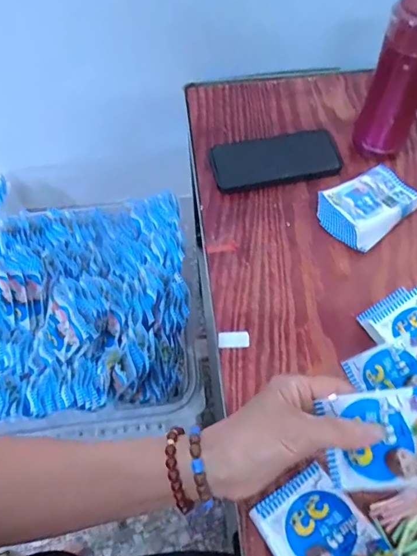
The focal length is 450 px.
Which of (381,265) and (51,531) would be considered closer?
(51,531)

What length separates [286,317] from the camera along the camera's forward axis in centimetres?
48.8

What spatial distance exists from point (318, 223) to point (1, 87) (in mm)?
688

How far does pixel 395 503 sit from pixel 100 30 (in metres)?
0.841

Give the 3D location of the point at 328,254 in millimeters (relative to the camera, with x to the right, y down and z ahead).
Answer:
(141, -27, 528)

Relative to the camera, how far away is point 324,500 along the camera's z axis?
368 millimetres

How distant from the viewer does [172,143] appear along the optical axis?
1.269m

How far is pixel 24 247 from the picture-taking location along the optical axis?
2.111 feet

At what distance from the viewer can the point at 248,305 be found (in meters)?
0.498

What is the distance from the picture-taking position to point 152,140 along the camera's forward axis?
1.245 metres

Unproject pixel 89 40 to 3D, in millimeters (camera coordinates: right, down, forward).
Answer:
(-215, -431, 822)

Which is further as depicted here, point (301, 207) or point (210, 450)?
point (301, 207)

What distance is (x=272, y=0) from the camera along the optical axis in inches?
35.97

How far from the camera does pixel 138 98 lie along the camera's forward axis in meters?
1.069

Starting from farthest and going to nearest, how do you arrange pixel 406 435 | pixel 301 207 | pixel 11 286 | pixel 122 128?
pixel 122 128 > pixel 11 286 > pixel 301 207 > pixel 406 435

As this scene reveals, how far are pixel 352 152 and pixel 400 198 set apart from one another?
11.4 cm

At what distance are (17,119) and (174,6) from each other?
41.6 cm

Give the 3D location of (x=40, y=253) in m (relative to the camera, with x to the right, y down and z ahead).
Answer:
(-0.240, -0.035, 0.640)

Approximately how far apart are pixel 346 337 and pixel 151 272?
266 mm

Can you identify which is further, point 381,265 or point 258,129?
point 258,129

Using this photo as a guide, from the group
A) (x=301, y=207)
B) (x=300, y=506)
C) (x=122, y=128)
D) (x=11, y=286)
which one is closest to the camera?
(x=300, y=506)

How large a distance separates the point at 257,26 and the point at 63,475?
3.178 feet

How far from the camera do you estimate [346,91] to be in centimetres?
68.4
